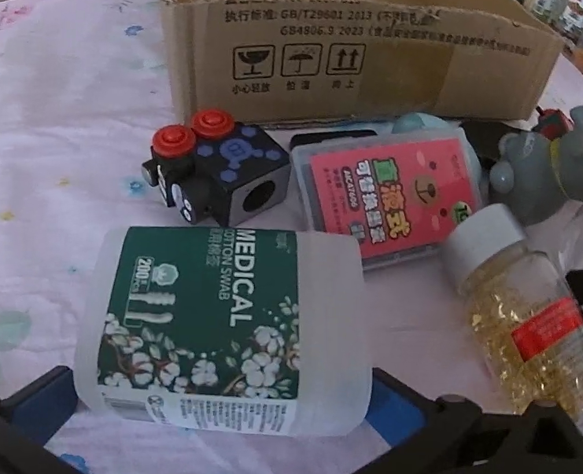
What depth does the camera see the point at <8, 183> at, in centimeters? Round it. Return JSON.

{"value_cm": 18}

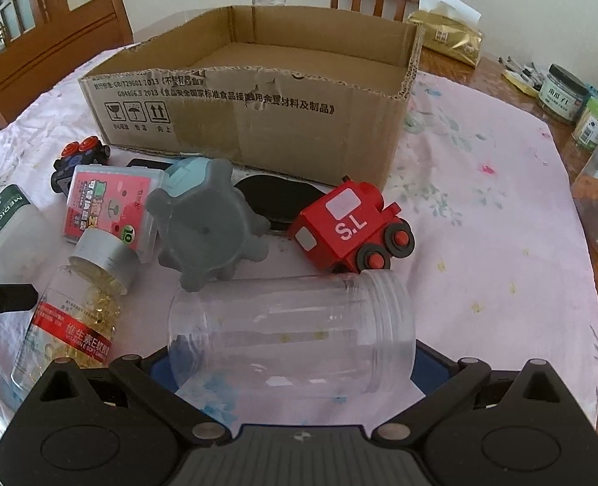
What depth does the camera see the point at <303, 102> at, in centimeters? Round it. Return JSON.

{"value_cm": 16}

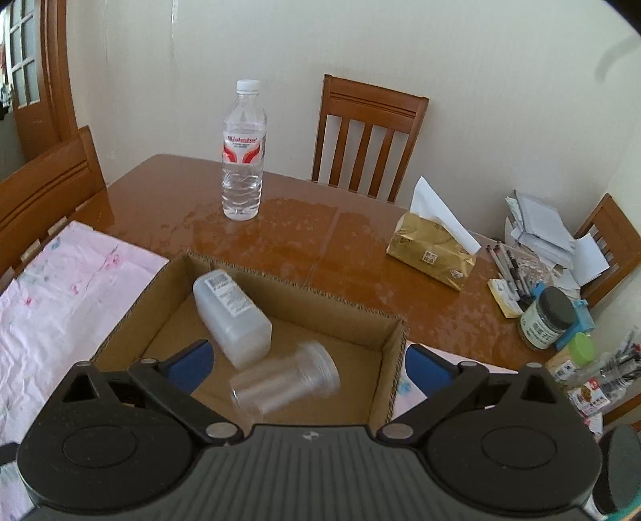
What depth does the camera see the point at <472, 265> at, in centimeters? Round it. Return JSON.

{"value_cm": 38}

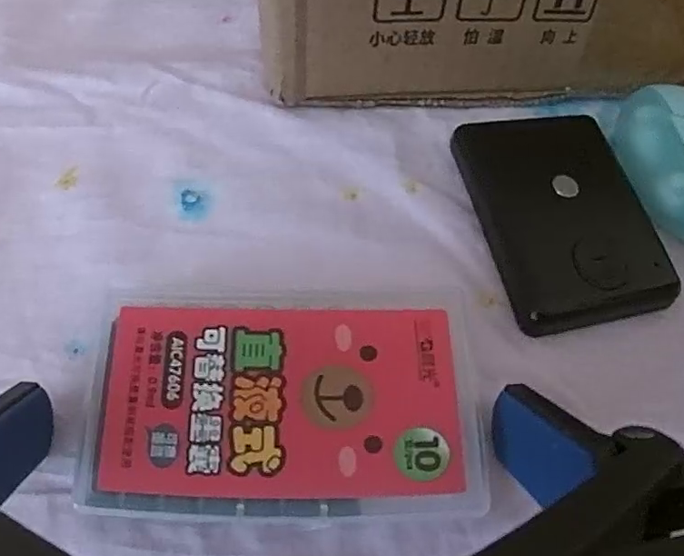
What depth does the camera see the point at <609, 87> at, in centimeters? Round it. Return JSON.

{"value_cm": 21}

